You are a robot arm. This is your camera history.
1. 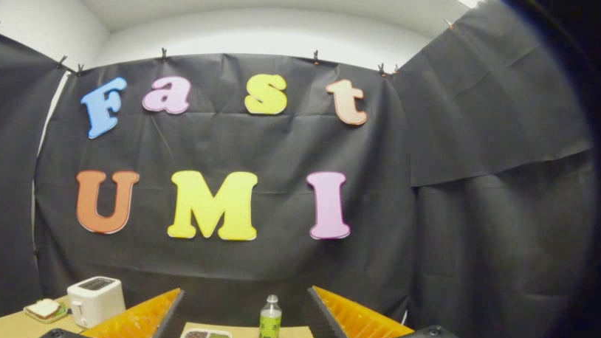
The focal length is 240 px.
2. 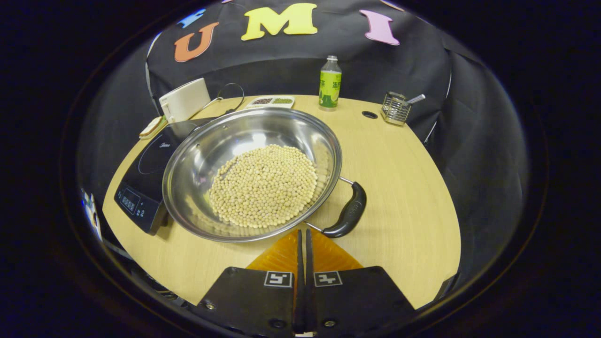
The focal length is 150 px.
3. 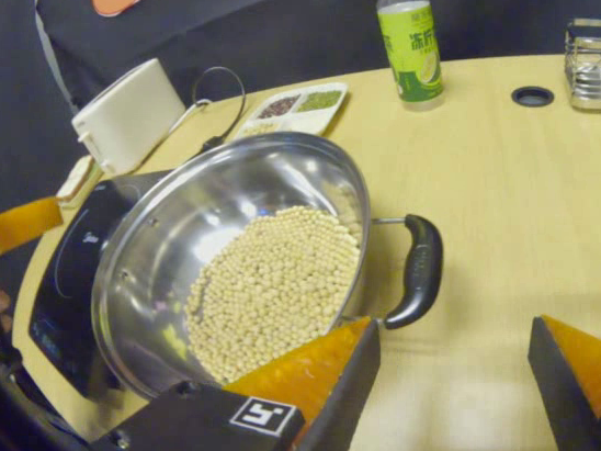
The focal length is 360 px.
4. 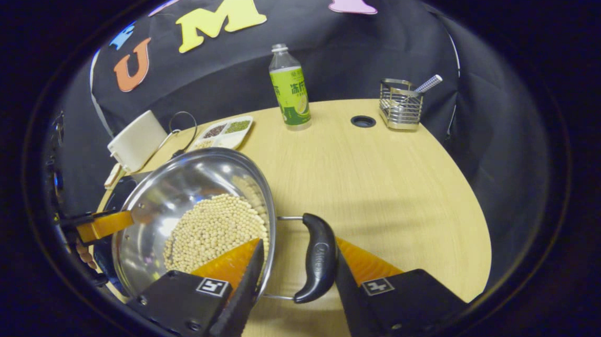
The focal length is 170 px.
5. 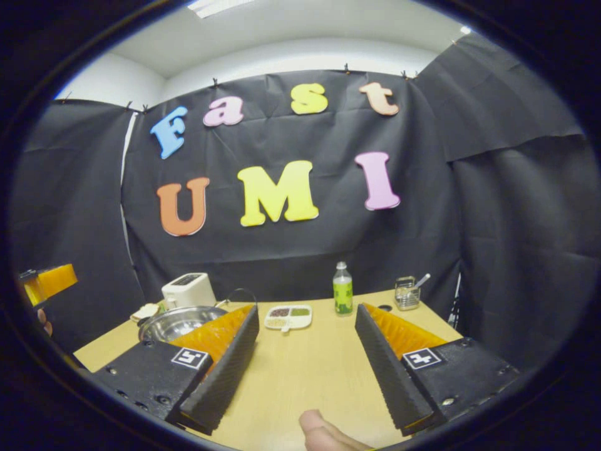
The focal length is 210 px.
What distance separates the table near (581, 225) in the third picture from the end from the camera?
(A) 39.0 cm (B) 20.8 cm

B

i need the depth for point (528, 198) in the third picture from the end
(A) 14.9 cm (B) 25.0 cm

B

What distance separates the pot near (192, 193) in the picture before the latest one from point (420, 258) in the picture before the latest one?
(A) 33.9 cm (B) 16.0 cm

A

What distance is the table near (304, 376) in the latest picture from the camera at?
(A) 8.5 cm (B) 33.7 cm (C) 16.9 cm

B

